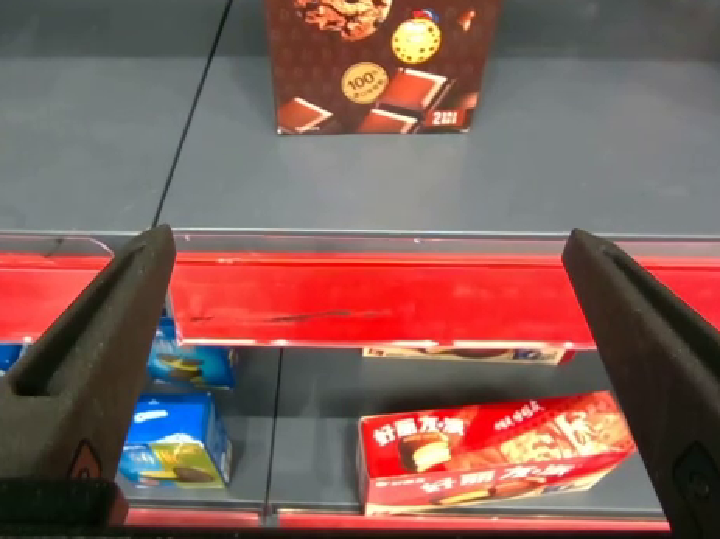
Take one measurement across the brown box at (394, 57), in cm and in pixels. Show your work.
Actual span ≈ 8.8 cm
Edges: (269, 57), (487, 57)
Span in the image = 487 − 269 = 218 px
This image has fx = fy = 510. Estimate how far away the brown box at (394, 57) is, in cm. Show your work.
Distance = focal length × actual span ÷ span in the image = 510 × 8.8 ÷ 218 = 20.6 cm
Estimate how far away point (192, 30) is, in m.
0.297
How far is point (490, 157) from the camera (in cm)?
22.2
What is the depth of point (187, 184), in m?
0.215
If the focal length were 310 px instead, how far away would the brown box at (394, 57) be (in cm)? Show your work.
Distance = focal length × actual span ÷ span in the image = 310 × 8.8 ÷ 218 = 12.5 cm
